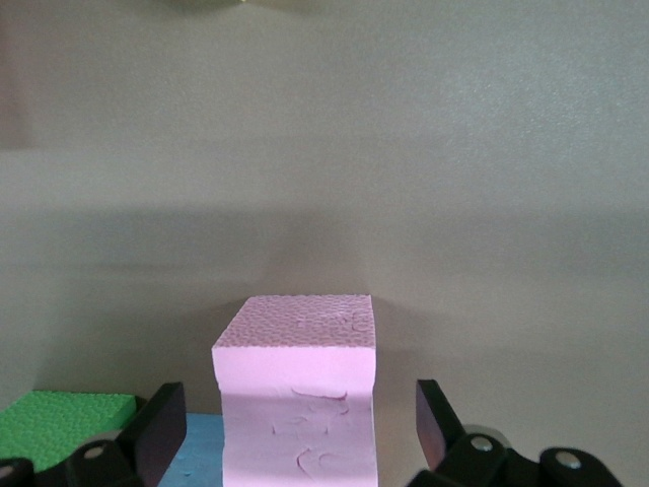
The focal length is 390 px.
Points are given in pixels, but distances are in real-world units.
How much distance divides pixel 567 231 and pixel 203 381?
193 millimetres

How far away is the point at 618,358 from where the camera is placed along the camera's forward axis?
18.9cm

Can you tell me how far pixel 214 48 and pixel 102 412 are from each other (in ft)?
0.603

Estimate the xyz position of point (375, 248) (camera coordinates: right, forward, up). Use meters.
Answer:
(0.023, 0.185, -0.001)

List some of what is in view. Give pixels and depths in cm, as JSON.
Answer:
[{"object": "blue block", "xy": [194, 451], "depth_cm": 18.2}, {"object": "green block", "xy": [61, 421], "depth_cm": 18.8}, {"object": "pale pink block", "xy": [299, 397], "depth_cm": 13.0}]

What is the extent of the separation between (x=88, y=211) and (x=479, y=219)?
0.187m

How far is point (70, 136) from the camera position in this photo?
184 millimetres

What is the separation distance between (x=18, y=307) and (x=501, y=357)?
24.9 centimetres

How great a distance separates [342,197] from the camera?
7.13 inches

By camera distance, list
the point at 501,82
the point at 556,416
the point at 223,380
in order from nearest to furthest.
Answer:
the point at 223,380 → the point at 501,82 → the point at 556,416

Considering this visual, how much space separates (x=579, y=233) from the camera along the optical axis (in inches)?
7.00

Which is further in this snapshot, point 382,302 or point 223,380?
point 382,302

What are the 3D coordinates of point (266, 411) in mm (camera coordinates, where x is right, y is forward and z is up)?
(-20, 132, -56)

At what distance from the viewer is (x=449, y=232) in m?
0.181

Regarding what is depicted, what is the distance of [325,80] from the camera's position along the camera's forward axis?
172 millimetres

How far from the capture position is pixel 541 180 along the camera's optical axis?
0.571ft

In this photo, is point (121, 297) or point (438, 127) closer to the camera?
point (438, 127)

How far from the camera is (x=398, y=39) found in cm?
16.7
